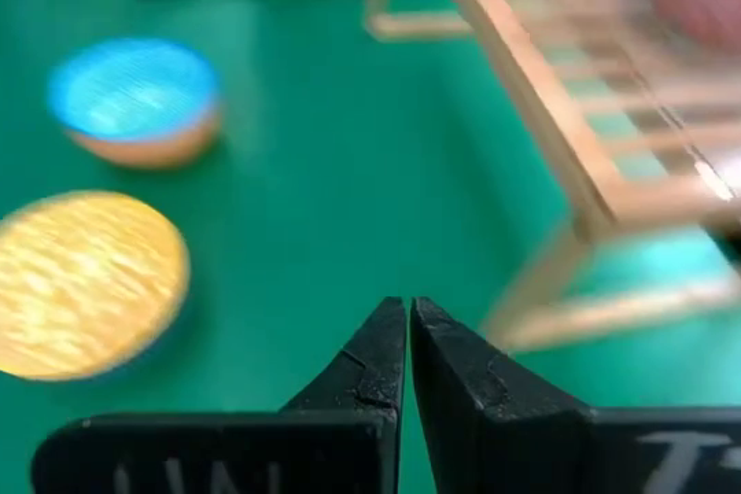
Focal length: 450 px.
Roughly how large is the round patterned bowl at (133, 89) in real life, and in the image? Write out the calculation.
Actual span ≈ 12.1 cm
Edge pixels: (50, 102), (217, 102)
Apparent span = 217 - 50 = 167 px
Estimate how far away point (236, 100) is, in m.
0.439
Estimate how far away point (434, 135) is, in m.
0.440
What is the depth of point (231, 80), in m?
0.456
